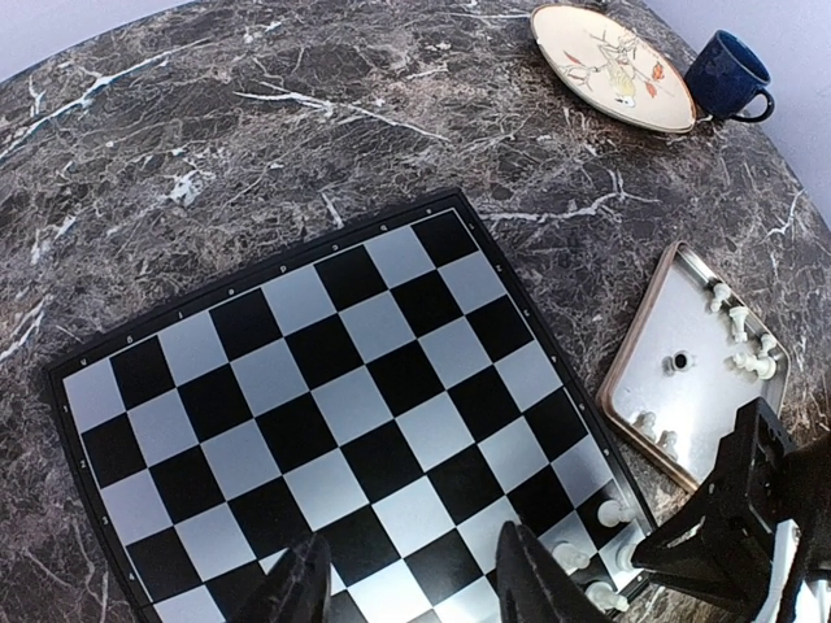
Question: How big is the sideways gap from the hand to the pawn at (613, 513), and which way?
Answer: Right by 115 mm.

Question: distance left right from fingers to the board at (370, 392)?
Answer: Left by 20 mm.

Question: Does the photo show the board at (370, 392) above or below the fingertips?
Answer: Above.

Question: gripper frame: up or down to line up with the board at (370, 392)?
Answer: Down.

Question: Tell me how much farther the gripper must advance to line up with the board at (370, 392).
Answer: 126 mm.

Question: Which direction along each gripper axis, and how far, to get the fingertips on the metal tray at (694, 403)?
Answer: Right by 209 mm, down by 85 mm and forward by 163 mm.

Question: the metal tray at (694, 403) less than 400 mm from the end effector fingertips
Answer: Yes.

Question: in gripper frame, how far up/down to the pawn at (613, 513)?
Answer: Down by 104 mm.

